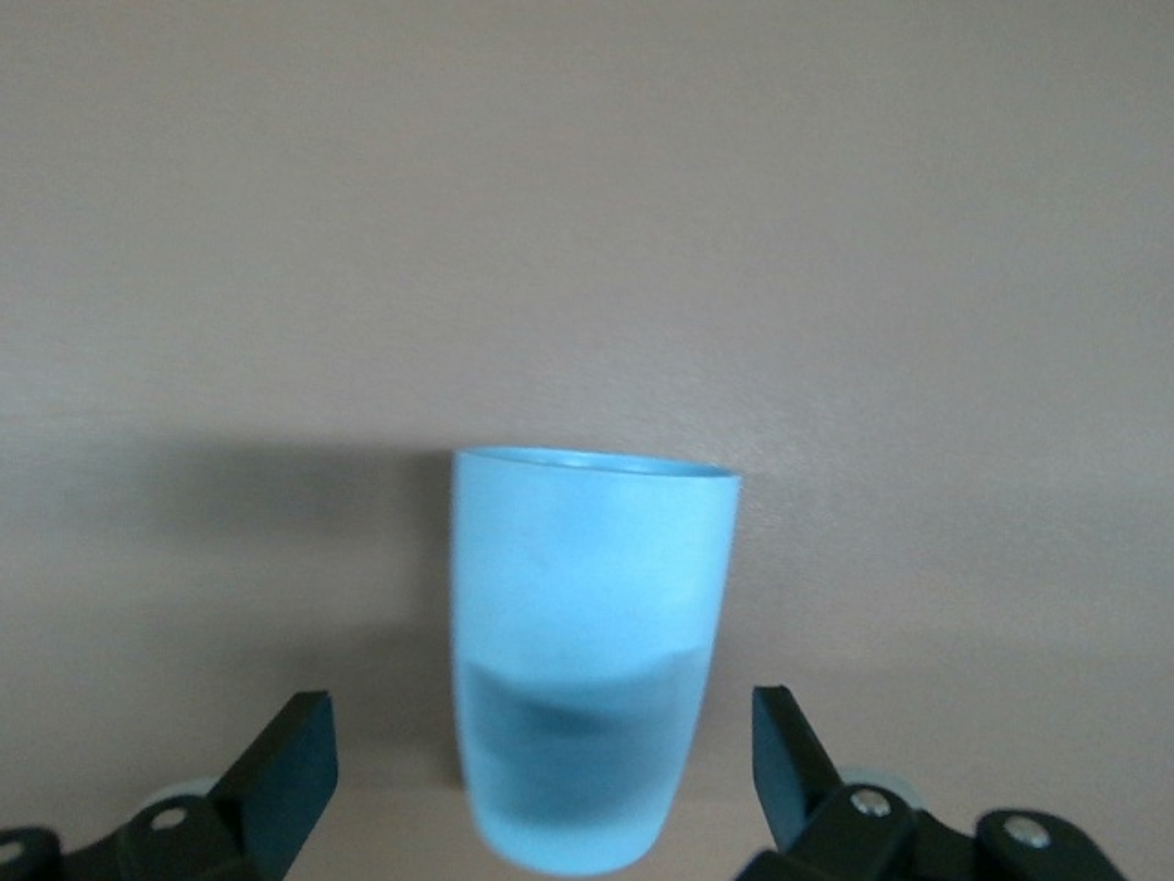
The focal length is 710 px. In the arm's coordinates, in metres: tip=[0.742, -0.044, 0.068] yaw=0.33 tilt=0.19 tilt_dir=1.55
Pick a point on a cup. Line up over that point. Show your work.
Cup: at (591, 606)
Spot straight below the gripper: (544, 697)
Error right in the image ≈ 0.011 m
Error up in the image ≈ 0.022 m
Image right, in the arm's axes = (cos(yaw), sin(yaw)) = (cos(0.33), sin(0.33)) = (0.946, 0.324)
Image up, in the arm's axes = (-sin(yaw), cos(yaw)) = (-0.324, 0.946)
Move = error right * image right + error up * image up = 0.011 * (0.946, 0.324) + 0.022 * (-0.324, 0.946) = (0.003, 0.024) m
Target = tip + move = (0.742, -0.044) + (0.003, 0.024) = (0.745, -0.020) m
Length of the move = sqrt(0.003^2 + 0.024^2) = 0.024 m
Lined up already (within 0.02 m)? 0.024 >= 0.02, so no
